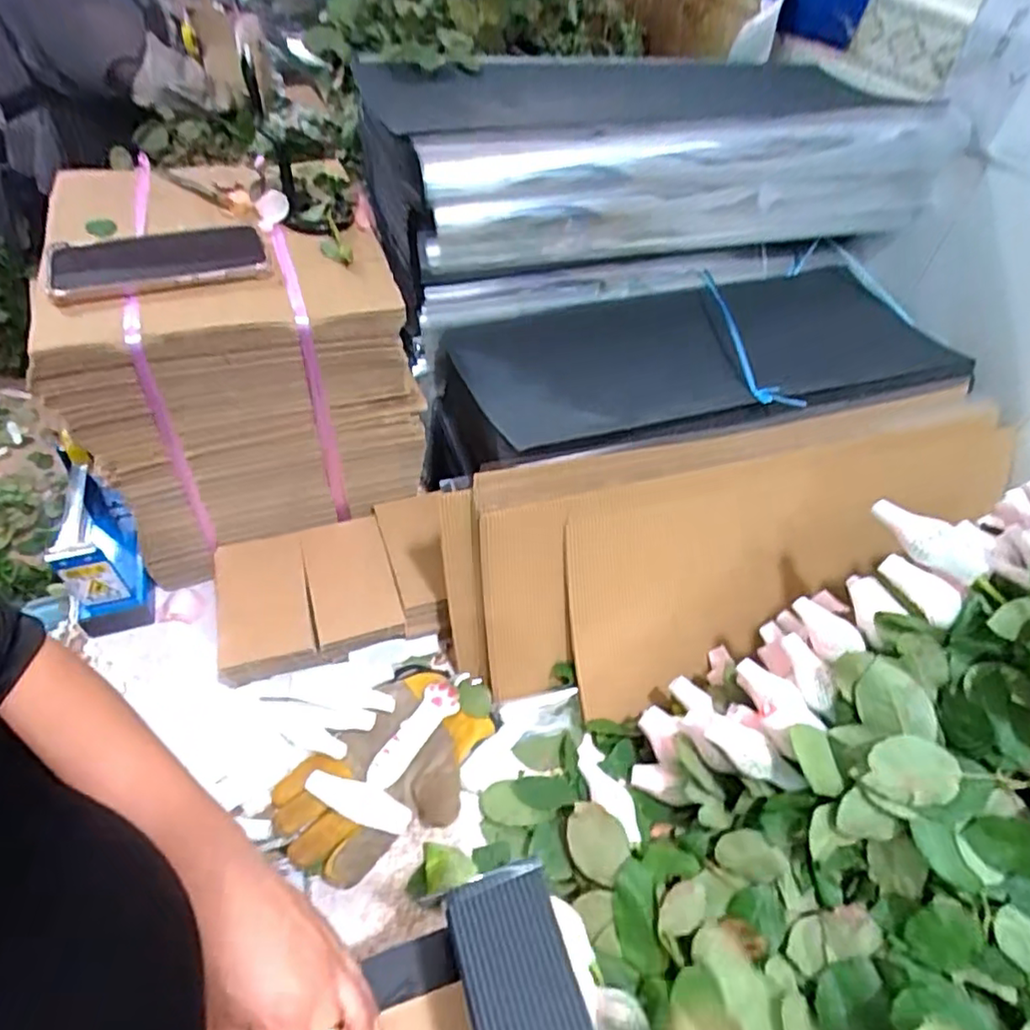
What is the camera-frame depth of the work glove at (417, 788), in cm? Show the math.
Edges: (295, 868), (484, 692)
Actual span parallel to the image plane ≈ 22.2 cm
Span in pixels = √((484 − 295)² + (868 − 692)²) = 258 px
Focal length ≈ 620 px
Distance from the camera = focal length × actual span ÷ span in pixels = 620 × 22.2 ÷ 258 = 53.3 cm
